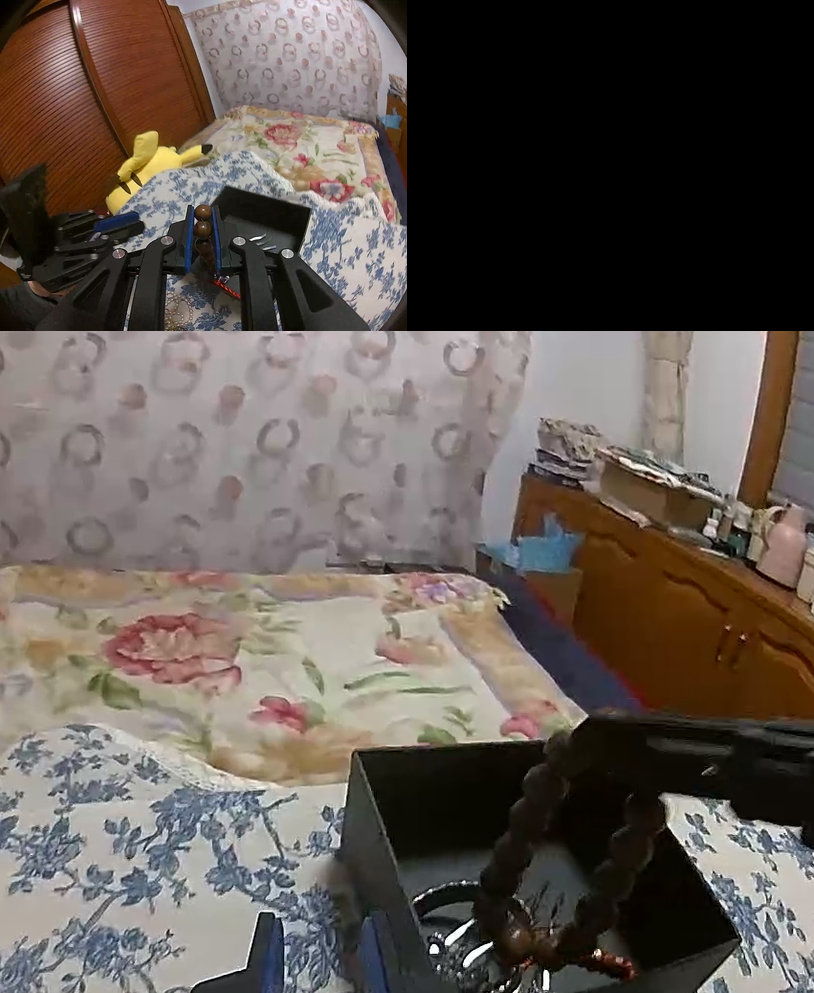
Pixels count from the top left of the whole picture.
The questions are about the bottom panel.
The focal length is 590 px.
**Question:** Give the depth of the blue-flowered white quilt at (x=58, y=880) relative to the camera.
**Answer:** ~213 mm

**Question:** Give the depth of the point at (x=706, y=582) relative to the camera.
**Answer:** ~1496 mm

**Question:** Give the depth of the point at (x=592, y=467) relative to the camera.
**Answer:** ~1978 mm

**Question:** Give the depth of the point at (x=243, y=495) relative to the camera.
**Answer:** ~1919 mm

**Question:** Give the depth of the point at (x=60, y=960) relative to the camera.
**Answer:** ~179 mm

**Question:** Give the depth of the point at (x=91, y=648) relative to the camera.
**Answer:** ~957 mm

